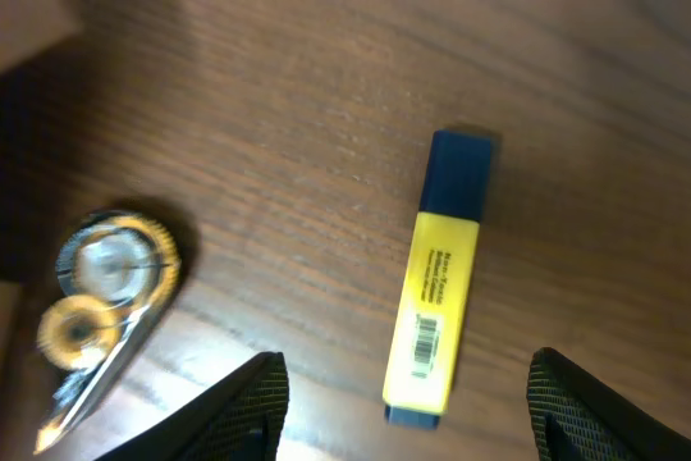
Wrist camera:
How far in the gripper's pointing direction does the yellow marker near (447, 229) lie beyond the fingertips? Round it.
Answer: 7 centimeters
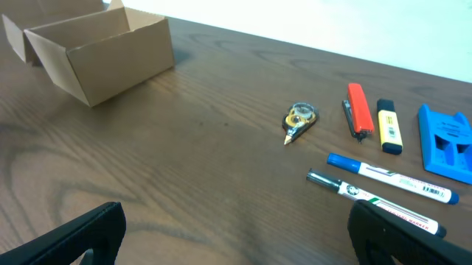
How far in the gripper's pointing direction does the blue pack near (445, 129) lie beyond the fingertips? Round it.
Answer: 23 centimeters
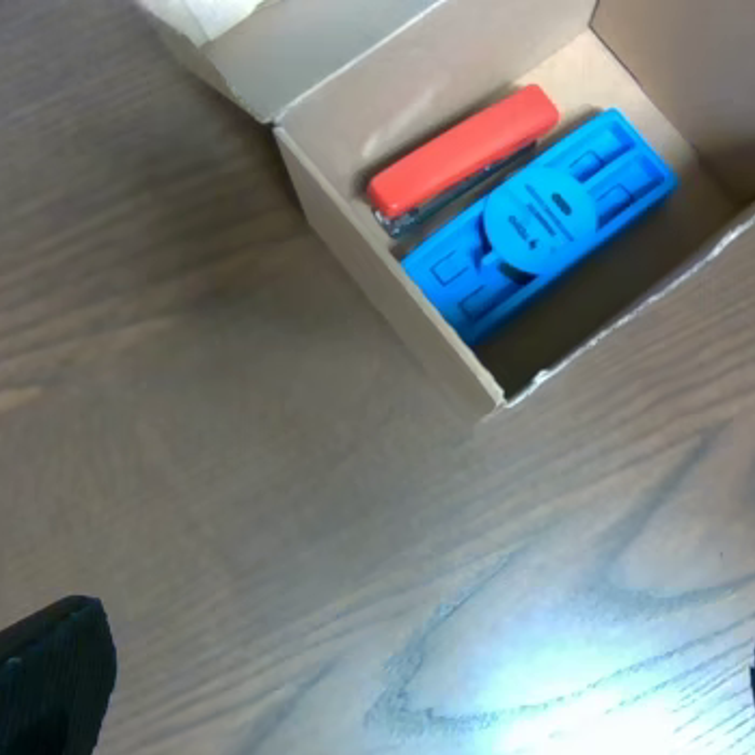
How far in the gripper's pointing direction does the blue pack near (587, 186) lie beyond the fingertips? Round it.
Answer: 28 centimeters
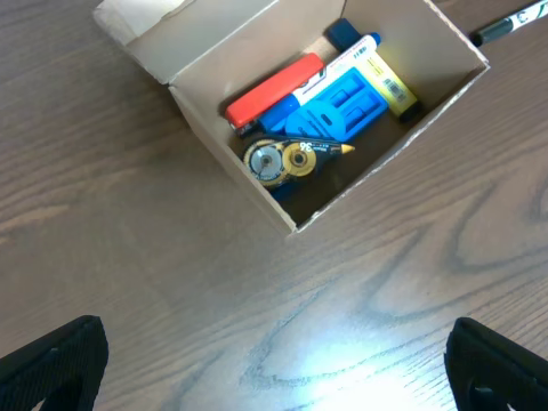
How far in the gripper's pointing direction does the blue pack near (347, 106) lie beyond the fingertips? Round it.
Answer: 27 centimeters
